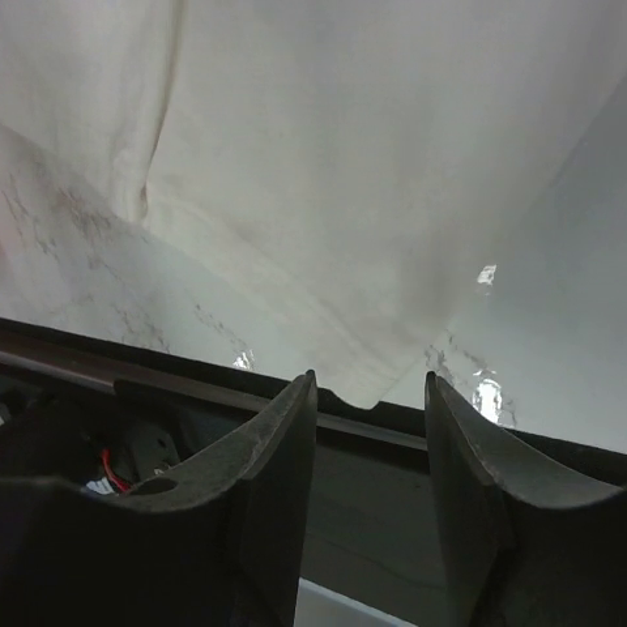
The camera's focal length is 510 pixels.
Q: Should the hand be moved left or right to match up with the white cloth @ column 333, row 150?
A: left
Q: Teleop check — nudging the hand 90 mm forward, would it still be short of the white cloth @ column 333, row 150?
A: no
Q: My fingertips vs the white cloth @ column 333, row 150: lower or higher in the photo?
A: lower
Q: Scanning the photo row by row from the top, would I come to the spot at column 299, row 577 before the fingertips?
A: no
